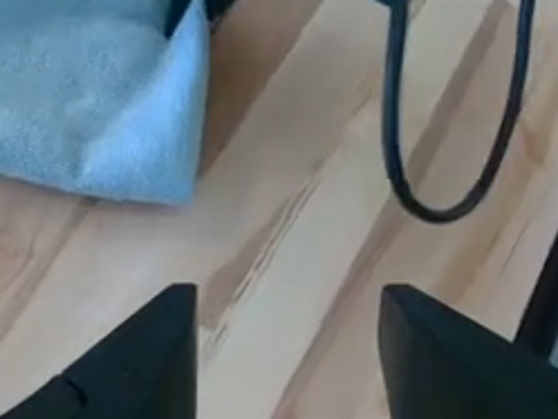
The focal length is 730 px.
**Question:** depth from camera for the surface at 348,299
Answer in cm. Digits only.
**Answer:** 37.0

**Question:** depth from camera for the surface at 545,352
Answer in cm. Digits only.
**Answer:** 39.2

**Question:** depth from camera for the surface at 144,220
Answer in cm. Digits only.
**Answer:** 35.4

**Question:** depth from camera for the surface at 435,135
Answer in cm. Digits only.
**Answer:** 41.5

